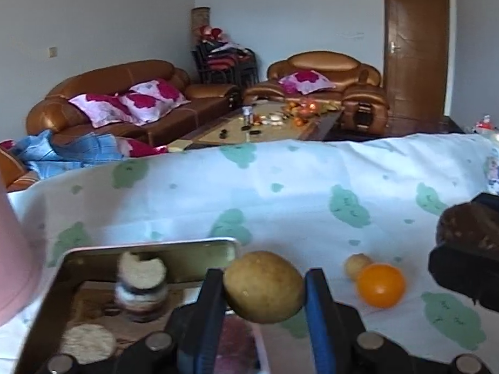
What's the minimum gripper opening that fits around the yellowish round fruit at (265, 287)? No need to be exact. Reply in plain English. It's about 3 cm across.
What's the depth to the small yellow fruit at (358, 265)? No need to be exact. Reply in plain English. Approximately 27 cm.
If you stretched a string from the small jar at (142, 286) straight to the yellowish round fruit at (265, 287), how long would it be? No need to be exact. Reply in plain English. Best guess: 15 cm.
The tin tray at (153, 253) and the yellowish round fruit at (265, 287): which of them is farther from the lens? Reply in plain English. The tin tray is the more distant one.
